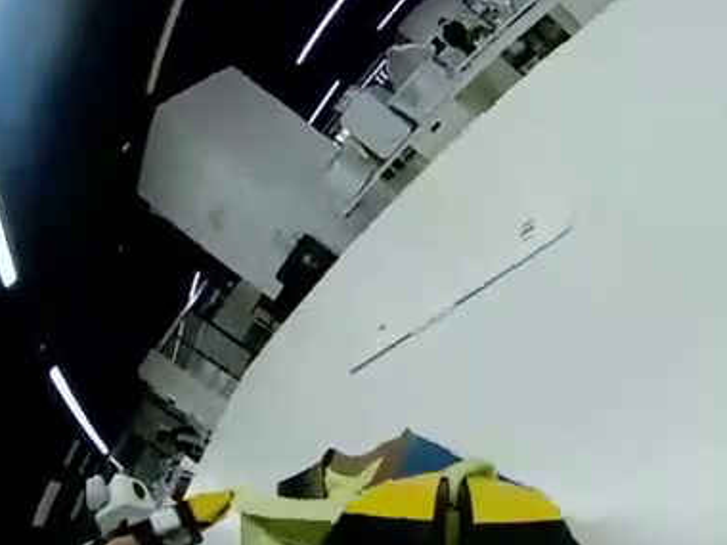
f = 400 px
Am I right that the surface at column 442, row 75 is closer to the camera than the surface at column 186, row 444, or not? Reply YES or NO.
YES
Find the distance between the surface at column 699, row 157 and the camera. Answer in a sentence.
It's roughly 15.6cm from the lens.
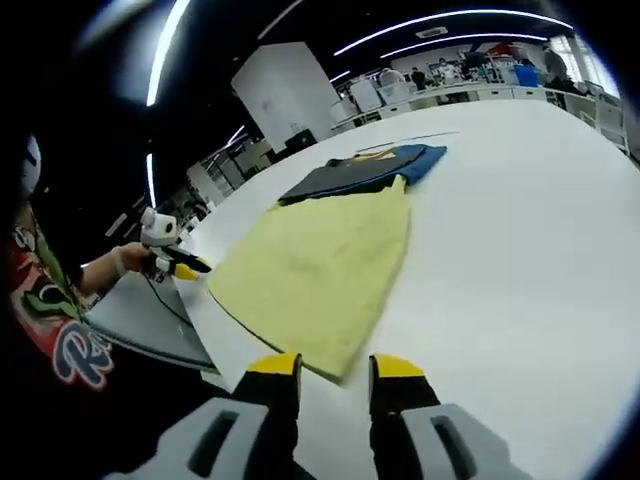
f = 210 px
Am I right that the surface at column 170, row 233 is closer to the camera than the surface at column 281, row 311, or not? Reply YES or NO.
NO
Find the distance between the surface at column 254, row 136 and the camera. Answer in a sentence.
It's roughly 317.0cm from the lens.
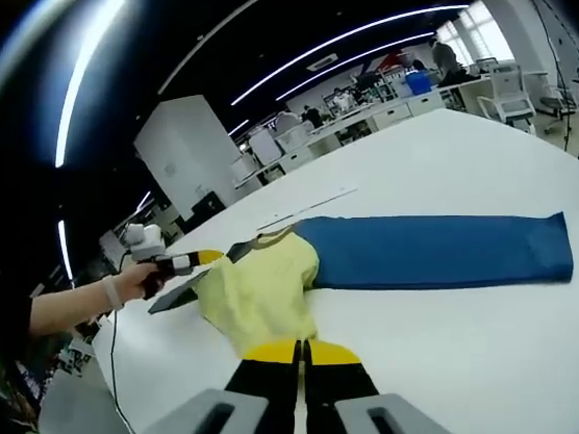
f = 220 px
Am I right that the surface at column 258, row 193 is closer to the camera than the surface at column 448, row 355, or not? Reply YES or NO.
NO
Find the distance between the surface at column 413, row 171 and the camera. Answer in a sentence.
It's roughly 37.5cm from the lens.
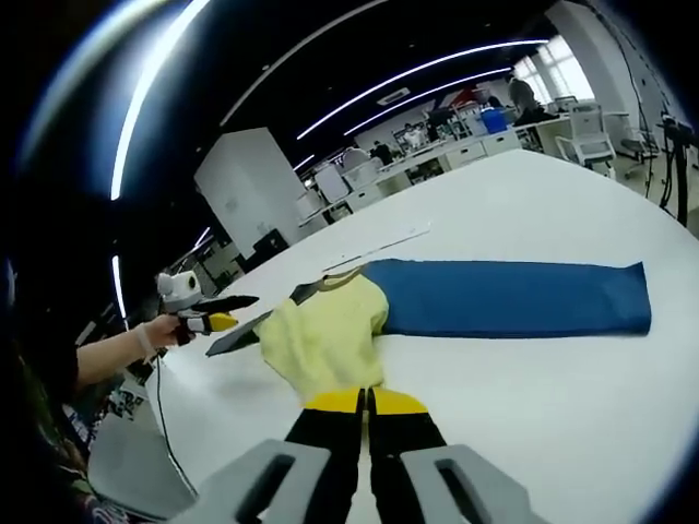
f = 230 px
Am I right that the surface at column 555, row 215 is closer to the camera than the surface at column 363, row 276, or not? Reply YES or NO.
YES
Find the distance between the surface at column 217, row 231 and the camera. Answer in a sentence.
It's roughly 318.5cm from the lens.
